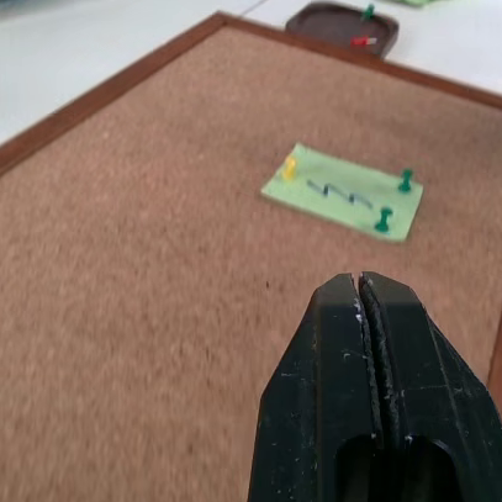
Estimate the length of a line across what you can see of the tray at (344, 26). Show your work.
True span ≈ 9.0 cm
Endpoints: (297, 13), (394, 40)
Span in the image = √((394 − 297)² + (40 − 13)²) = 101 px
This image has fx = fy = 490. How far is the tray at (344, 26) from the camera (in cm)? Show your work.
Depth = focal length × true span ÷ span in the image = 490 × 9.0 ÷ 101 = 43.7 cm
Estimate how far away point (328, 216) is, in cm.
25.8
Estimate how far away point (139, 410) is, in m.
0.178
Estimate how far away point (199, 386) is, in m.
0.186
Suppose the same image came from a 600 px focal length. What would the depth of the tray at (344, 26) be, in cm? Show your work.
Depth = focal length × true span ÷ span in the image = 600 × 9.0 ÷ 101 = 53.5 cm
